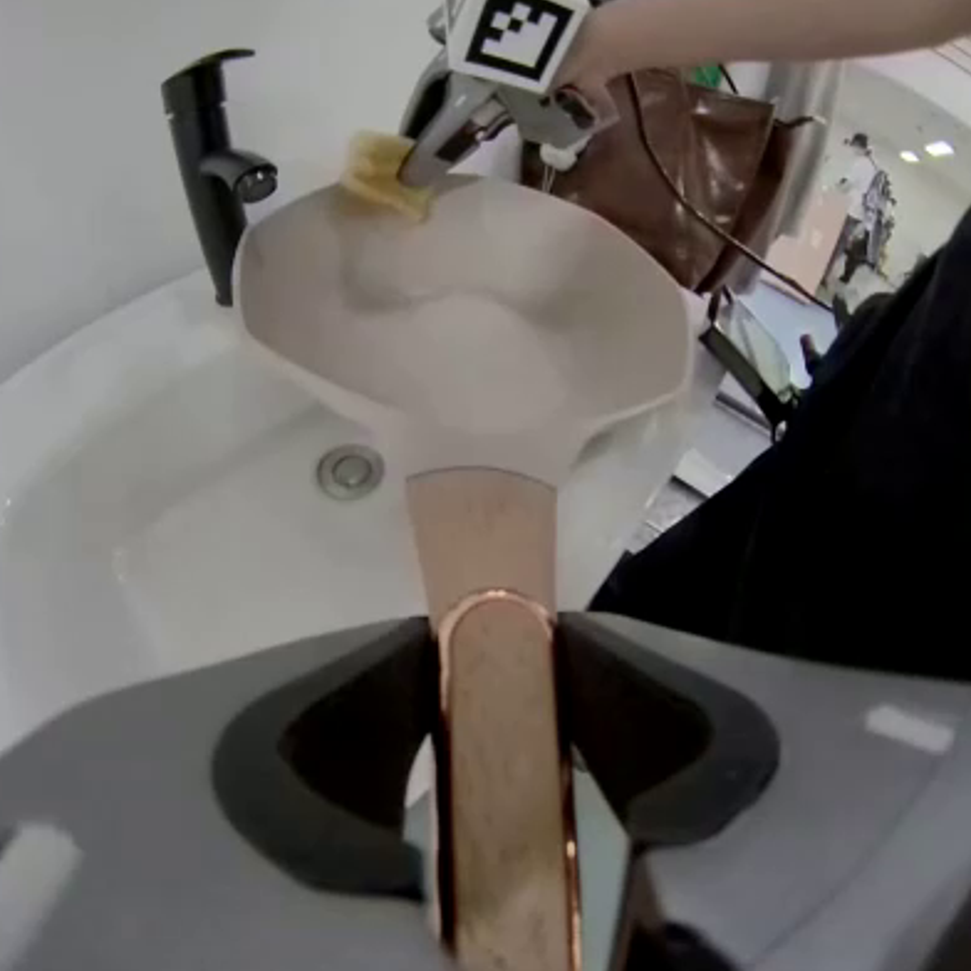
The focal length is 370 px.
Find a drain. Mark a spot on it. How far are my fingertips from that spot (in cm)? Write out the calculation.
Where the fingertips would meet: at (508, 613), depth ≈ 11.0 cm
Drain: at (348, 471), depth ≈ 29.8 cm
Ahead = object depth - fingertip depth = 29.8 - 11.0 = 18.8 cm
Right of the fingertips ≈ -12.0 cm
Down from the fingertips ≈ -2.8 cm
Straight-line distance = sqrt(ahead^2 + right^2 + down^2) = sqrt(18.8^2 + (-12.0)^2 + (-2.8)^2) = 22.5 cm
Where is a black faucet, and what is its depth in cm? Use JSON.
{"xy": [216, 211], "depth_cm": 21.1}
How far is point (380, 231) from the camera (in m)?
0.289
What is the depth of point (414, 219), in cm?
29.5
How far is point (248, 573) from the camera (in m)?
0.233
